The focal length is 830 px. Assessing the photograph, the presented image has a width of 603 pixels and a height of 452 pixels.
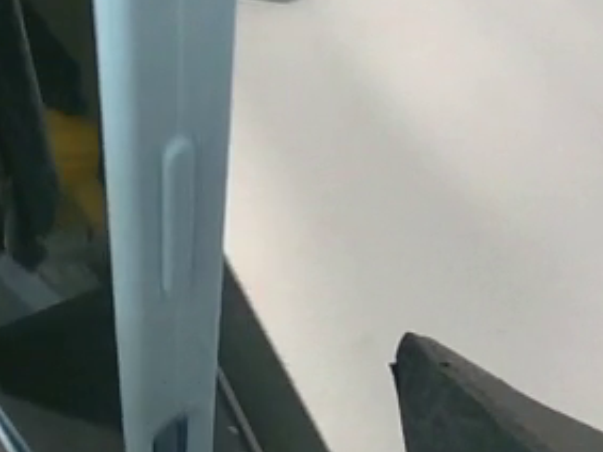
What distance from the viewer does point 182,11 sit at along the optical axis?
0.245ft

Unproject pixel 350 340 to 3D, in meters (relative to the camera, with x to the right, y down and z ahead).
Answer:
(0.024, 0.059, 0.430)

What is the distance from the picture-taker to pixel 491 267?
16.45 inches

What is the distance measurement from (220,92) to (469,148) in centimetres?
37.1

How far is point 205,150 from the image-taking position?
0.287 feet

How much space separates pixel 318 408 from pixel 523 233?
13.3cm

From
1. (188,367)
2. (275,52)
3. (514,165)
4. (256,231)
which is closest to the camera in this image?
(188,367)

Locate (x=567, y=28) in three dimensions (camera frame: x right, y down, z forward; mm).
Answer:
(134, -100, 446)

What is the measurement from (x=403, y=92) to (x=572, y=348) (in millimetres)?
163

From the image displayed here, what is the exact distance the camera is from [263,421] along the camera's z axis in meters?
0.432

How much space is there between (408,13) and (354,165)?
0.094 m

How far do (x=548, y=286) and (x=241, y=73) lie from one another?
22.1 centimetres

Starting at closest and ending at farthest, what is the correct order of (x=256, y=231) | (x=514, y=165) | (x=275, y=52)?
(x=514, y=165)
(x=256, y=231)
(x=275, y=52)

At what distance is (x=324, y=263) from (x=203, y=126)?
0.366m

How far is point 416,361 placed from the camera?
0.458 ft

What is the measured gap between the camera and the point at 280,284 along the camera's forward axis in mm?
454

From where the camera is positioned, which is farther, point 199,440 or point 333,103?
point 333,103

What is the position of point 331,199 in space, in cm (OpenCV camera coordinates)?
(1.5, -1.4, 46.0)

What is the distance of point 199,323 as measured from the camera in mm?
103

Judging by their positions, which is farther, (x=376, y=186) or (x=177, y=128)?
(x=376, y=186)

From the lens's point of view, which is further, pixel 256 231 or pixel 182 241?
pixel 256 231

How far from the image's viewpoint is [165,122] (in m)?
0.081

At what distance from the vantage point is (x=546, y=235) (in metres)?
0.414
